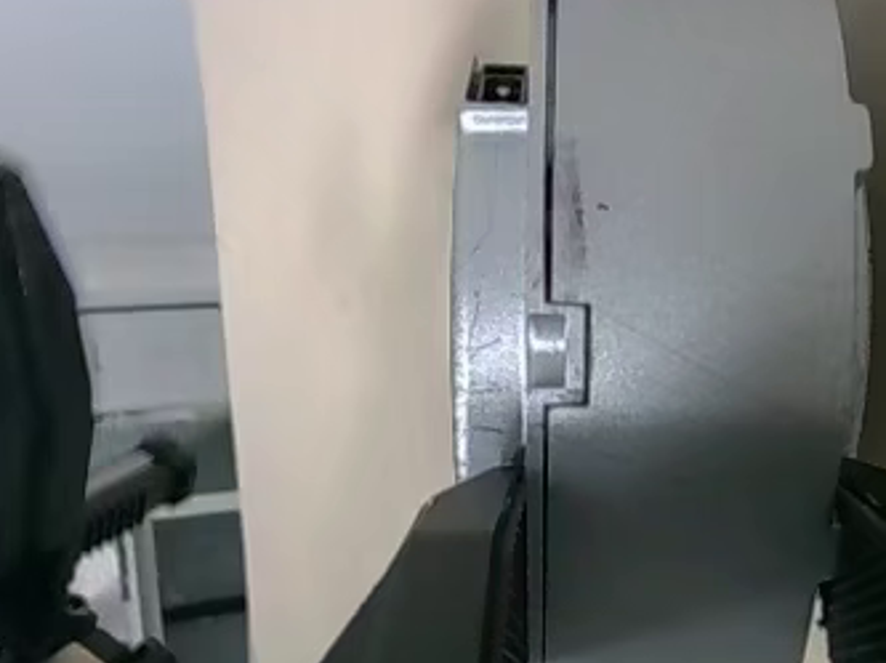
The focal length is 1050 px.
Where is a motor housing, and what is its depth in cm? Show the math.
Location: (698, 272)
Opposite edges: (453, 309), (868, 315)
Apparent size = √((868 − 453)² + (315 − 309)²) = 415 px
Physical size ≈ 3.5 cm
Depth = focal length × physical size ÷ apparent size = 1050 × 3.5 ÷ 415 = 8.9 cm
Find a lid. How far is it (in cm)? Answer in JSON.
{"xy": [501, 318], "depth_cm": 9.1}
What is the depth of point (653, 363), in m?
0.083
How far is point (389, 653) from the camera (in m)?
0.067
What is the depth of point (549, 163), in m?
0.084
